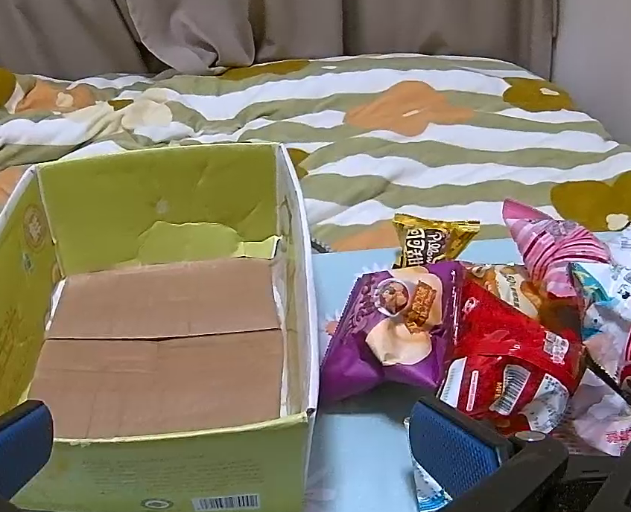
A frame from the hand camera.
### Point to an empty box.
<160, 327>

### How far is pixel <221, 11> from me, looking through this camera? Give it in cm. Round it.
139 cm.

